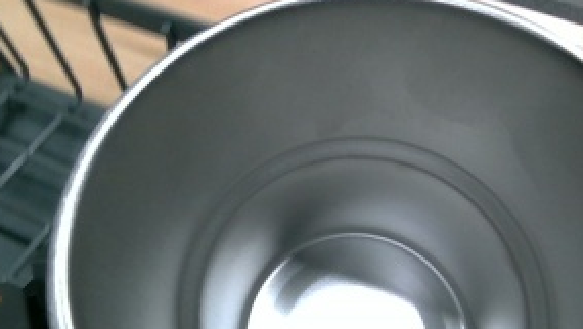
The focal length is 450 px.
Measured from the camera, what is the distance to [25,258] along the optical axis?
0.17 meters

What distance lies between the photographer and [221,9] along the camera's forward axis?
286 mm

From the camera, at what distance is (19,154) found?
0.17 m

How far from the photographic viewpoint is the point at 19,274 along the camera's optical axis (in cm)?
16.8

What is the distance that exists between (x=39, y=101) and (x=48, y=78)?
80 millimetres

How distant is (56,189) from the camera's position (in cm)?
17.0

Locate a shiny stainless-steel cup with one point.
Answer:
[387,219]

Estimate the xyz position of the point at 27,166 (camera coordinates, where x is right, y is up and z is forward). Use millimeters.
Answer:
(-101, -1, 172)

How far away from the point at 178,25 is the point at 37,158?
8.7 centimetres

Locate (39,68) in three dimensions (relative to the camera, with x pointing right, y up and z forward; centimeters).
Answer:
(-14.4, 5.5, 25.9)

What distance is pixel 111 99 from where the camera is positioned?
0.805 ft

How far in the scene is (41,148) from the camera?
0.575 feet

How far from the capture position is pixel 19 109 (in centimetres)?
18.6
